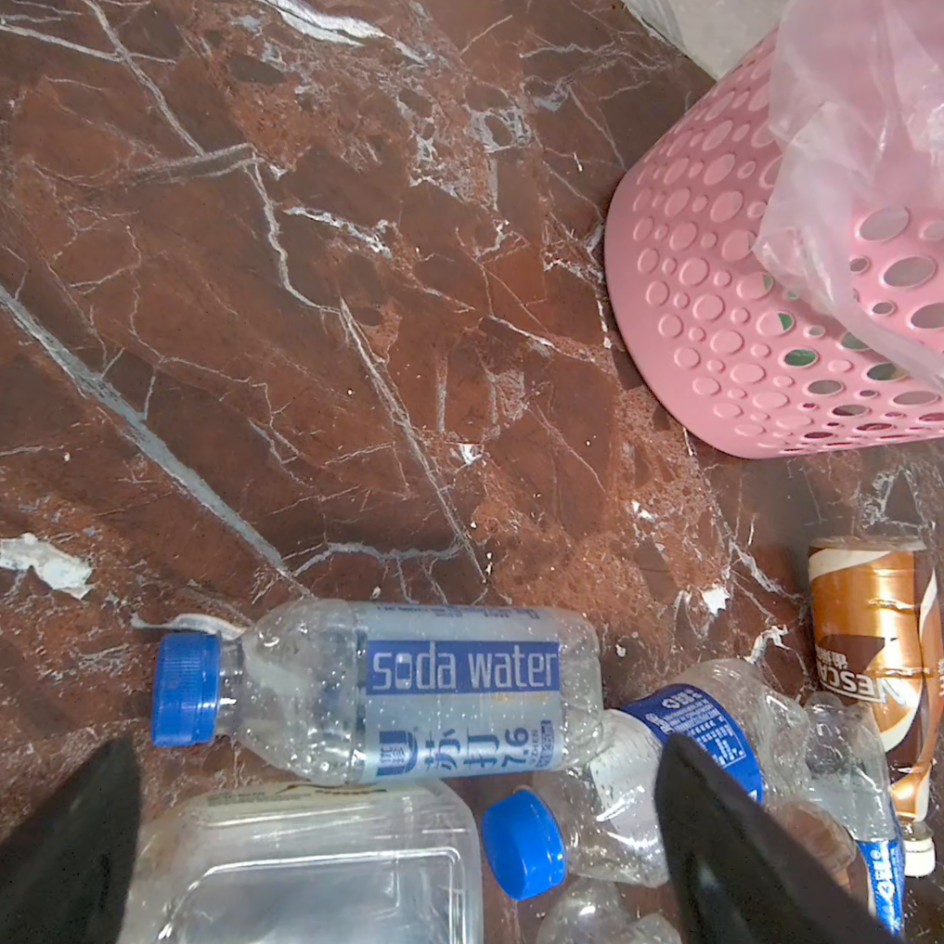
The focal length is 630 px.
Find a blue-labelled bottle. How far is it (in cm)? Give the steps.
Location: (358, 693)
Edges: (154, 691), (600, 691)
Span in pixels = 600 − 154 = 446 px
True span ≈ 15.7 cm
Depth = focal length × true span ÷ span in pixels = 630 × 15.7 ÷ 446 = 22.2 cm
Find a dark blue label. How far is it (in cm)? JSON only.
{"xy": [408, 666], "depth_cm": 21.1}
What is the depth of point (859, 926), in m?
0.06
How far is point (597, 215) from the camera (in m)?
0.39
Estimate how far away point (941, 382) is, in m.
0.24
